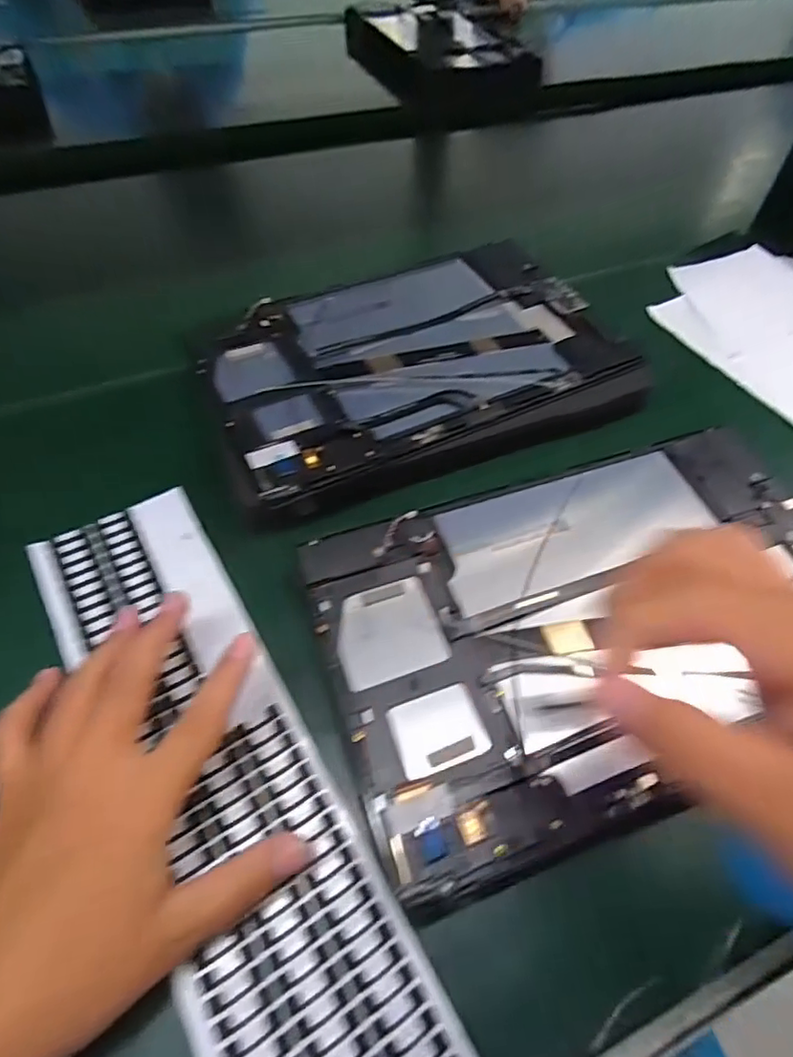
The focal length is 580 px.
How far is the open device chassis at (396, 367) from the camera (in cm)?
34.7
